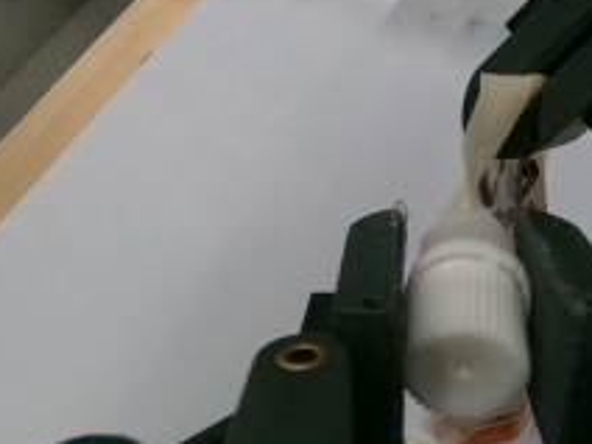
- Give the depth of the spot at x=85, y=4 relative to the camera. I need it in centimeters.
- Around 171.5 centimeters
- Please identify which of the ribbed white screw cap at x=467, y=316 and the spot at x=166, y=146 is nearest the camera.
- The ribbed white screw cap at x=467, y=316
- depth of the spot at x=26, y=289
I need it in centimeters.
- Around 37.7 centimeters
